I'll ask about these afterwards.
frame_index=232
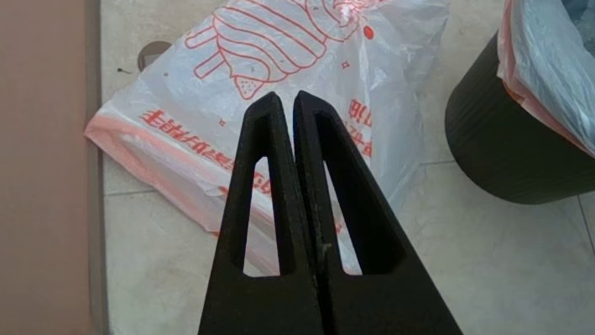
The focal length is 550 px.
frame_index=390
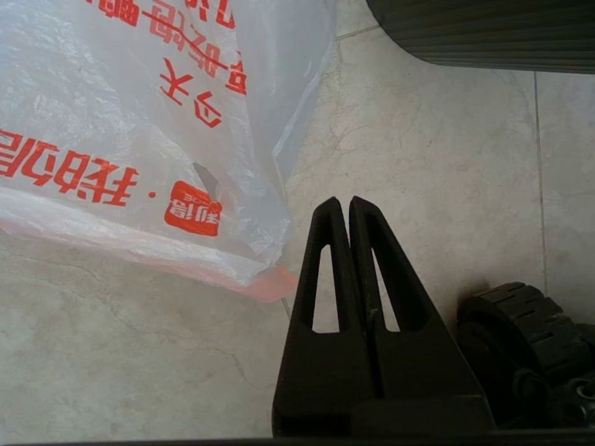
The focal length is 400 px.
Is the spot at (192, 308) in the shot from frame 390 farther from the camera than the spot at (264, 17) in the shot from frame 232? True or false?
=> False
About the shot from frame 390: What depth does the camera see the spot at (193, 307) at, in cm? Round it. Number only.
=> 39
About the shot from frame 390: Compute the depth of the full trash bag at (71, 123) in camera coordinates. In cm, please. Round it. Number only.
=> 25
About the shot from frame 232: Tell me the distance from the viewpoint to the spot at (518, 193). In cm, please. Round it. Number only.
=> 73
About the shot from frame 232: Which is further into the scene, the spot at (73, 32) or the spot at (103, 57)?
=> spot at (103, 57)
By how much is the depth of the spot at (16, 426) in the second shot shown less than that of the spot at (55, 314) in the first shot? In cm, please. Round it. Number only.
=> 14
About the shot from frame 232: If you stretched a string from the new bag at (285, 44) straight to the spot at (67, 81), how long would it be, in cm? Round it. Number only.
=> 27
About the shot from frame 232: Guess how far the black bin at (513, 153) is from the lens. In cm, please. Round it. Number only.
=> 64
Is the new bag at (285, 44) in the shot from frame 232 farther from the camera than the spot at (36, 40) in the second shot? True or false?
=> True
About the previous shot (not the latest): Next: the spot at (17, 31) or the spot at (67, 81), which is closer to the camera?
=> spot at (17, 31)
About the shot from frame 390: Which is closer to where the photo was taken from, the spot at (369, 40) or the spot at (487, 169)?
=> spot at (369, 40)
